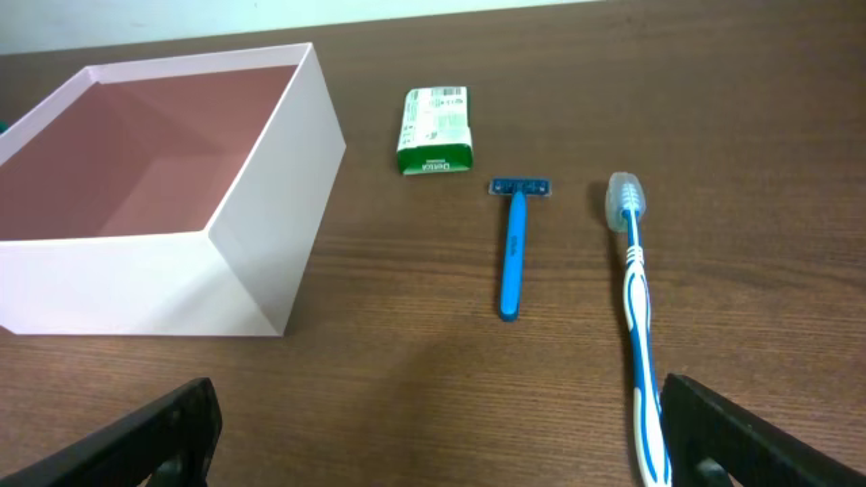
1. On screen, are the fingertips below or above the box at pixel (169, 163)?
below
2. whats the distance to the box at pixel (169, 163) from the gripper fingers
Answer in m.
0.410 metres
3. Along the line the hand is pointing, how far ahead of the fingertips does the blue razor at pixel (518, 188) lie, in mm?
225 millimetres
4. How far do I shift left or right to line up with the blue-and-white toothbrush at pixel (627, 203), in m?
0.120 metres to the right
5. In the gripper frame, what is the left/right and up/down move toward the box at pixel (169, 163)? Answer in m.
0.245 metres to the left; 0.031 metres down
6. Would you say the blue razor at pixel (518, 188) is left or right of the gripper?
right
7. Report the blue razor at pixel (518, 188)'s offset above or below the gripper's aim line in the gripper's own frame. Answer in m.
0.023 metres down
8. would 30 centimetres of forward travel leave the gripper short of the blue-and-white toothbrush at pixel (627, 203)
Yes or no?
no
